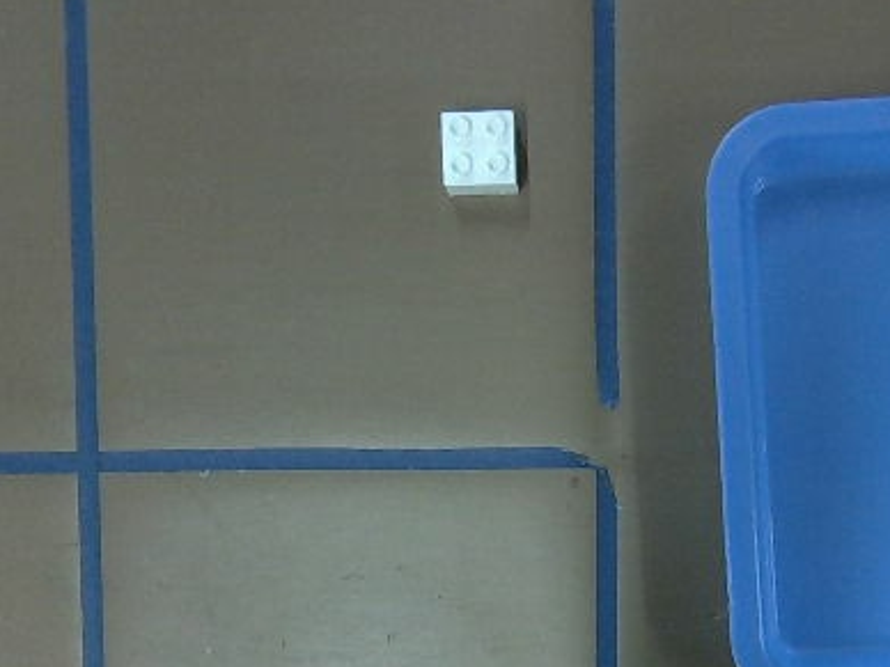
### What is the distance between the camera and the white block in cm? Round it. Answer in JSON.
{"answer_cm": 47}

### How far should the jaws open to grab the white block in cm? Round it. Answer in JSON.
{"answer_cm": 3}

